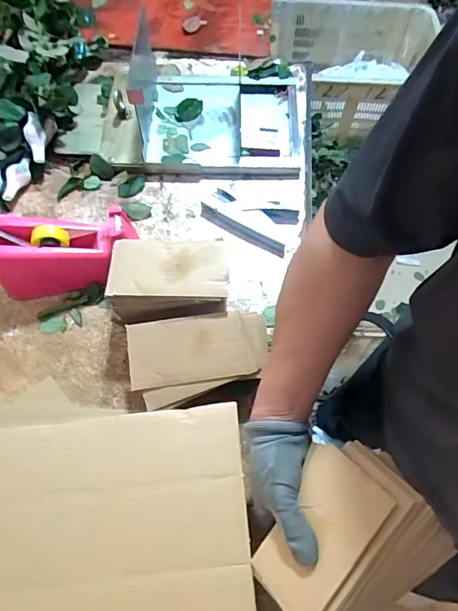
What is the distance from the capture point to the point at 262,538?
0.44m

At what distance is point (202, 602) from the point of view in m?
0.42

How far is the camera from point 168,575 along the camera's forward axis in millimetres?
432

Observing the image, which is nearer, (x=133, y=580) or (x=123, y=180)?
(x=133, y=580)

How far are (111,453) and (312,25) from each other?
2.10 meters

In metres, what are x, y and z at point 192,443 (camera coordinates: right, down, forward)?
(-0.039, 0.150, 0.487)

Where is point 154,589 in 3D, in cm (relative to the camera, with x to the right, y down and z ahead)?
(-6.9, 26.8, 42.8)

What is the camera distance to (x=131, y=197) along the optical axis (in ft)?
2.41

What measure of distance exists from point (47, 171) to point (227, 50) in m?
0.56

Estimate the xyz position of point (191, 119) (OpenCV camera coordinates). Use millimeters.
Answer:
(-67, -333, 782)

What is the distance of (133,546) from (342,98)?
1.70 m

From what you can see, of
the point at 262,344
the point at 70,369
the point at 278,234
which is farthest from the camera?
the point at 278,234

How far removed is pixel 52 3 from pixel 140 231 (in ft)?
1.58

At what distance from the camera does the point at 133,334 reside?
1.802ft

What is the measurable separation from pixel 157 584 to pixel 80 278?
395 millimetres

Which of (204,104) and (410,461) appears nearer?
(410,461)

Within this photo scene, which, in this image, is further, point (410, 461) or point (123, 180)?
point (123, 180)

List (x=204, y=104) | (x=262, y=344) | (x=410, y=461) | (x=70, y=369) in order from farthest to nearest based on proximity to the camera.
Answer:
(x=204, y=104), (x=70, y=369), (x=262, y=344), (x=410, y=461)

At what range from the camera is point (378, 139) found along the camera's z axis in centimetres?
30.4

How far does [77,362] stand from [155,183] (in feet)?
1.05

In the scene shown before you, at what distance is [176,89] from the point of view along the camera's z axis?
830mm

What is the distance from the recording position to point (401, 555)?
381mm

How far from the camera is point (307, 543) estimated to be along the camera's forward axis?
0.39 meters
